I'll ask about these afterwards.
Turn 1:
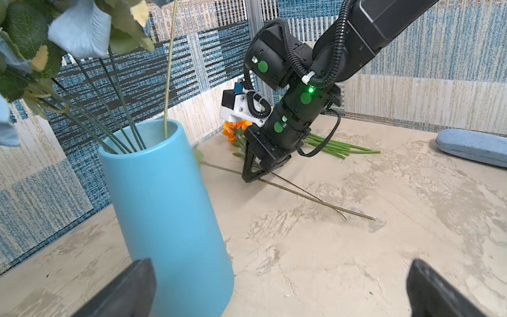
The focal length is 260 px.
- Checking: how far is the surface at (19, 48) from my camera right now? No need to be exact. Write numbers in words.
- One hundred seventy-eight millimetres.
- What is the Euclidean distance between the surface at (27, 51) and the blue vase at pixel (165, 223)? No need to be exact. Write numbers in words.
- One hundred fifty-seven millimetres.
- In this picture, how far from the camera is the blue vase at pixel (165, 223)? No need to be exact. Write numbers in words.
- Two hundred fifty-five millimetres.
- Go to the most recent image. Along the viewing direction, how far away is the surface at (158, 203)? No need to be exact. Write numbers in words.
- Two hundred forty-six millimetres.
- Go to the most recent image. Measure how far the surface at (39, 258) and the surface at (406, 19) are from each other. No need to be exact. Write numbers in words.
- Six hundred seventeen millimetres.
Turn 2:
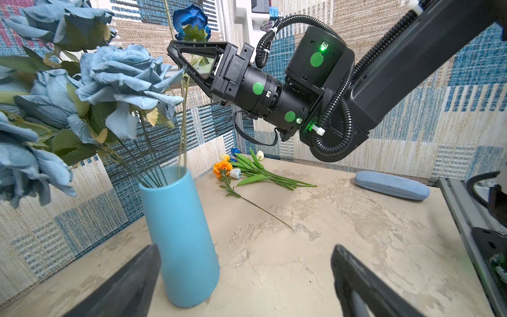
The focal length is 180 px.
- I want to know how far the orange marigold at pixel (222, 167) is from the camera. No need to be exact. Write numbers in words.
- Six hundred eighty millimetres.
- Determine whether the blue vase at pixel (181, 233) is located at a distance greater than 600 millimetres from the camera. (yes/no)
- No.
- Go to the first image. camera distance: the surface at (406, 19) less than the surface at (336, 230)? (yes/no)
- Yes.
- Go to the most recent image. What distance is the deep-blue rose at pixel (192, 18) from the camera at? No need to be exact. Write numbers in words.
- Three hundred twenty-eight millimetres.
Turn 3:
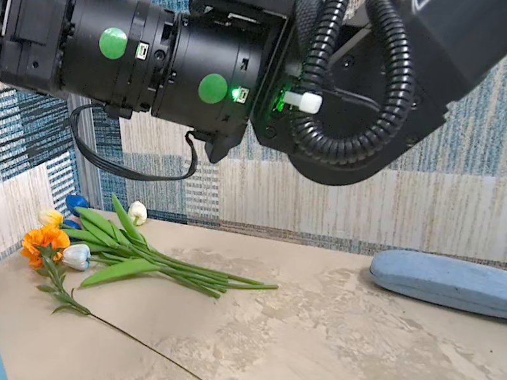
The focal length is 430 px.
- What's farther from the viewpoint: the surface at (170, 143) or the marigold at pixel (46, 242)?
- The surface at (170, 143).
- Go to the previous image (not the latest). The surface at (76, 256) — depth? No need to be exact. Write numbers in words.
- Four hundred fifty-seven millimetres.
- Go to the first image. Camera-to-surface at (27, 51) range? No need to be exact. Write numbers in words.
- One hundred eighty-one millimetres.
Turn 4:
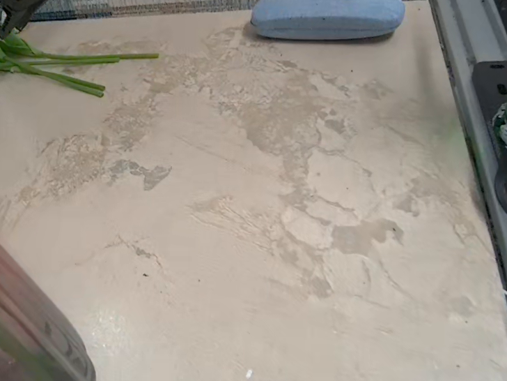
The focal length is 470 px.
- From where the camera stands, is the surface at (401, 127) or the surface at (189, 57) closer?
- The surface at (401, 127).
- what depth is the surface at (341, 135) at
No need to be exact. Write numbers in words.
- Four hundred forty-four millimetres.
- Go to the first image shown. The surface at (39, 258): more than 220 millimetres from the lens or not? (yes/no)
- Yes.
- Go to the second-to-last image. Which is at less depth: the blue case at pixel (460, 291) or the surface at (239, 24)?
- The surface at (239, 24).
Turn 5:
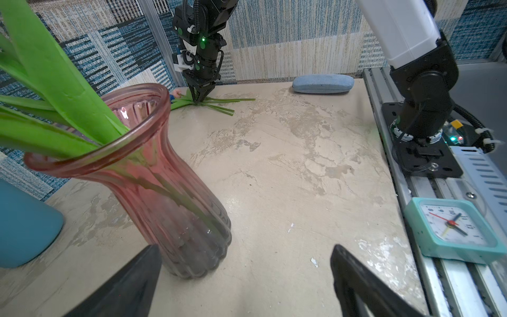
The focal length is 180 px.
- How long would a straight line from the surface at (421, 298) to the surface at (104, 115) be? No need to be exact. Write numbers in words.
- Three hundred thirty-nine millimetres.
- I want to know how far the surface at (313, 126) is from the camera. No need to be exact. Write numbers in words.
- Four hundred nineteen millimetres.
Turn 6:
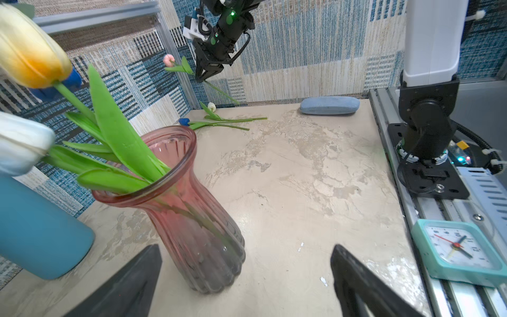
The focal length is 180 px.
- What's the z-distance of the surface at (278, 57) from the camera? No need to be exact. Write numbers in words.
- Six hundred twenty-nine millimetres.
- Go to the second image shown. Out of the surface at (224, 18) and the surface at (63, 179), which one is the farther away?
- The surface at (224, 18).
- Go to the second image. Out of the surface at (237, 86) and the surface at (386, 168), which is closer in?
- The surface at (237, 86).
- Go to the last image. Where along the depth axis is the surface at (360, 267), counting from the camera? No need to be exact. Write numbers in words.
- Seventy-six millimetres.
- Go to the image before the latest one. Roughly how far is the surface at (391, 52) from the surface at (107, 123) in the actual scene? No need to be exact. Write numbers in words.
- Three hundred sixty-nine millimetres.
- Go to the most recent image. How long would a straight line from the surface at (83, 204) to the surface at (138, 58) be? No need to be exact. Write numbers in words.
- Four hundred ninety millimetres.
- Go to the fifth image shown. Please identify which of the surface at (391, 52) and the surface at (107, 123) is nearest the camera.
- The surface at (107, 123).
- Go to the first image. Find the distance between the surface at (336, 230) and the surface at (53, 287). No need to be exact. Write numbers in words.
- Four hundred eleven millimetres.
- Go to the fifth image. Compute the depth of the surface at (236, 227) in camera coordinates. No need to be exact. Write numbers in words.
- Two hundred eighty-two millimetres.
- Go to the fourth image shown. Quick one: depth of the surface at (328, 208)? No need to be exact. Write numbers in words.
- Three hundred eighty-four millimetres.
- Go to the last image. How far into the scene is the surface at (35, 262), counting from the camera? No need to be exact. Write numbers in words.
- Three hundred eighteen millimetres.
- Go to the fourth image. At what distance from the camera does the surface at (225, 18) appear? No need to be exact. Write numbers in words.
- Six hundred twenty-eight millimetres.
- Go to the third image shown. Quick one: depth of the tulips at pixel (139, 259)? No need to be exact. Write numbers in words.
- Six hundred twelve millimetres.
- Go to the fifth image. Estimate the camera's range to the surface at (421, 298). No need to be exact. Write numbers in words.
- One hundred eighty-nine millimetres.
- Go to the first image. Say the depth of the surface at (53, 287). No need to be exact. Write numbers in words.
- Four hundred twenty-two millimetres.
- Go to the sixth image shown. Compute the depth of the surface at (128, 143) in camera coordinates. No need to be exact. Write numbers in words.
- One hundred forty-eight millimetres.
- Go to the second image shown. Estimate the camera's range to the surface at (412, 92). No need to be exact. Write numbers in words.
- Four hundred ninety-five millimetres.
